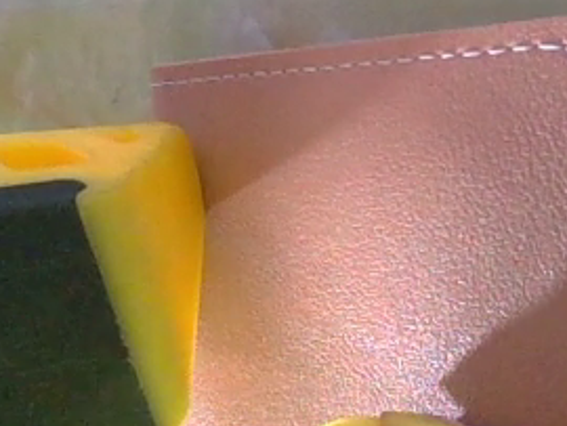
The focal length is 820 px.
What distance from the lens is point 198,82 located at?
0.117 meters

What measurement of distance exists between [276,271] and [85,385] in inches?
1.20

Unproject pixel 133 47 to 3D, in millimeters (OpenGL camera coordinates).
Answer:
(-26, 29, -145)

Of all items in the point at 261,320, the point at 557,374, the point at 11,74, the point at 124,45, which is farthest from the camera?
the point at 11,74

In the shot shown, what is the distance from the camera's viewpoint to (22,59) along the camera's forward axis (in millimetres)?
171

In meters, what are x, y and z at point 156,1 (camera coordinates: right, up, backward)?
(-0.021, 0.036, -0.139)

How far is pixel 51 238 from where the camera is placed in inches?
3.23

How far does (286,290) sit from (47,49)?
0.083 meters

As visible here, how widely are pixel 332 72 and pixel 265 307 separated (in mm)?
34

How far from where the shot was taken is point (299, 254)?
0.353ft

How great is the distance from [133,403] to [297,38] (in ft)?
0.181

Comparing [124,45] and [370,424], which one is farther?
[124,45]

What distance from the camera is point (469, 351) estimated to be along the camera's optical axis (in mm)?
93

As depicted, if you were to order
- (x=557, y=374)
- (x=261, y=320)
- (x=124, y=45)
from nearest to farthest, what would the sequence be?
1. (x=557, y=374)
2. (x=261, y=320)
3. (x=124, y=45)

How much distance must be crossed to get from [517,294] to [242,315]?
42 millimetres

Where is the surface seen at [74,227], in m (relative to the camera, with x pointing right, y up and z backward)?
(-0.020, -0.001, -0.084)

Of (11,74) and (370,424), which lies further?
(11,74)

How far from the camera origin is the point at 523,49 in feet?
0.272

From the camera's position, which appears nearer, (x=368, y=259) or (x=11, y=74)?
(x=368, y=259)

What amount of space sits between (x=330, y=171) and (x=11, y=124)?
0.099 meters

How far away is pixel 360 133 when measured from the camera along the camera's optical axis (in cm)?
9.8

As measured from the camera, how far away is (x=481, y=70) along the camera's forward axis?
8.6cm

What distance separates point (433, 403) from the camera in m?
0.098
